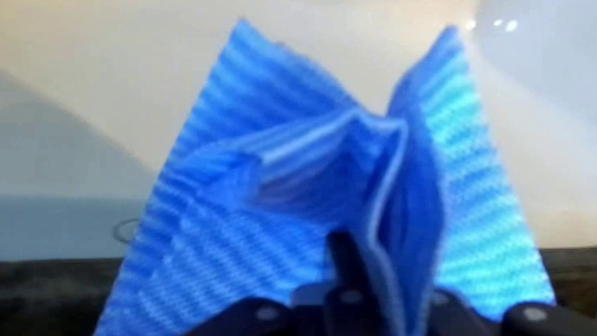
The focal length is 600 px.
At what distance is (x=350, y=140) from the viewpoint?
142 mm

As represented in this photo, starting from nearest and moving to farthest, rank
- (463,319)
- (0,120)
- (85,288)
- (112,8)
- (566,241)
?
(463,319)
(85,288)
(0,120)
(112,8)
(566,241)

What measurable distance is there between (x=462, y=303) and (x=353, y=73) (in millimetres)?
275

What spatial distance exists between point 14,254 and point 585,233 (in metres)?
0.313

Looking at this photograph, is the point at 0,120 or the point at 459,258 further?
the point at 0,120

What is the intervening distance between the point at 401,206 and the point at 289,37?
9.86 inches

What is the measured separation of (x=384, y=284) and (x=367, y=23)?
12.86 inches

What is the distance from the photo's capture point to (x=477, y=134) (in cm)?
14.9

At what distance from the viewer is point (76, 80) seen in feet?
0.868

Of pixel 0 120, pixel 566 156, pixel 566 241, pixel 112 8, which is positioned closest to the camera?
pixel 0 120

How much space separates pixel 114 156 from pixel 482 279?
0.525ft

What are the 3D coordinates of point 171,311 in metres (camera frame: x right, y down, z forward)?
(-0.033, 0.037, 0.152)

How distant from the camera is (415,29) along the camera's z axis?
44.7 centimetres

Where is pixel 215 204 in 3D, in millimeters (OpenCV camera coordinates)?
(-21, 9, 151)

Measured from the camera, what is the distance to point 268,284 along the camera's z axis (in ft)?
0.504

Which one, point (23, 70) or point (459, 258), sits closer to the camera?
point (459, 258)

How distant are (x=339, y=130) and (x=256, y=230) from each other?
0.035 m

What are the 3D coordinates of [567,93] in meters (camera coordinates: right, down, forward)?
(0.186, -0.051, 0.440)

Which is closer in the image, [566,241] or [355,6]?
[566,241]

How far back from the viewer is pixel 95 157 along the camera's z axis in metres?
0.242

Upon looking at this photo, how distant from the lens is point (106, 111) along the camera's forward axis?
261 mm

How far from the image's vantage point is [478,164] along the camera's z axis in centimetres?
14.9

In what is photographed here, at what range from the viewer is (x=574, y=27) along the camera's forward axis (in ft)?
1.433
